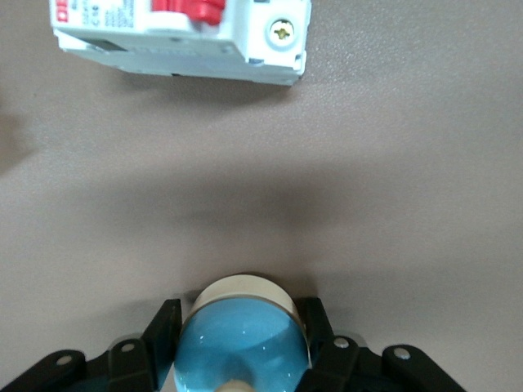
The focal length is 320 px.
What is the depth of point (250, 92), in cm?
13.7
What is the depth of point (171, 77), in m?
0.14
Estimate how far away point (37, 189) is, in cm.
15.5
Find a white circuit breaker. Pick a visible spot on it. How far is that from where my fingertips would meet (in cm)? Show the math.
Where the fingertips would meet: pixel (242, 312), depth ≈ 16.4 cm
White circuit breaker: pixel (248, 40), depth ≈ 8.9 cm
Ahead = object depth - fingertip depth = 8.9 - 16.4 = -7.5 cm
Right of the fingertips ≈ 0.6 cm
Down from the fingertips ≈ -10.4 cm
Distance = sqrt(ahead^2 + right^2 + down^2) = sqrt((-7.5)^2 + 0.6^2 + (-10.4)^2) = 12.8 cm
